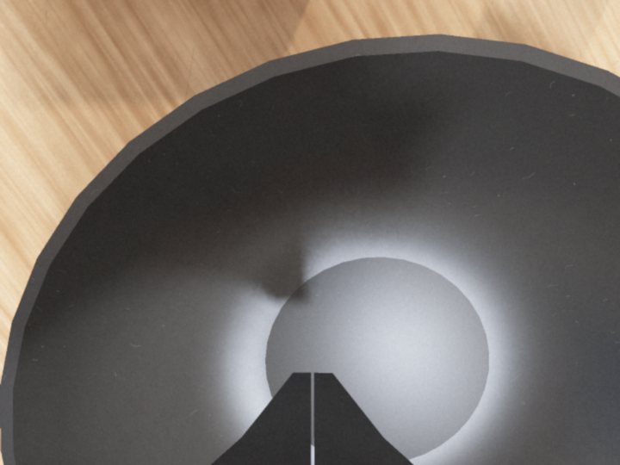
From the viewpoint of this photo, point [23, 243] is fourteen centimetres away.
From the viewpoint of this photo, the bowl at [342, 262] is fourteen centimetres away.
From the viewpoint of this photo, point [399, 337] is fourteen centimetres away.
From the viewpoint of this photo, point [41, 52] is thirteen centimetres away.
